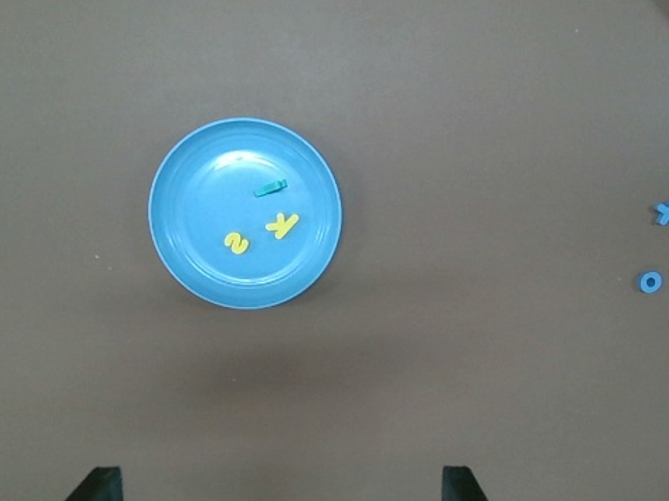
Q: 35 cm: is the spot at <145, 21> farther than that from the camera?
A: Yes
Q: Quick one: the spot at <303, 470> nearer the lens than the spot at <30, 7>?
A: No
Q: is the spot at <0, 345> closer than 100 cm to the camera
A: Yes
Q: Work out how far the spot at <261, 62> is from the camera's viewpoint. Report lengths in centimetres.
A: 55.6 cm
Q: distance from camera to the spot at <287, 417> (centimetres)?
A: 62.0 cm
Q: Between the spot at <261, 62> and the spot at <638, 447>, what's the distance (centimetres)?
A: 63.6 cm
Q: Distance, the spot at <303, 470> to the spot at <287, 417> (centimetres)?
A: 7.2 cm
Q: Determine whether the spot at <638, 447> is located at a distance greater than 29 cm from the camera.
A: Yes
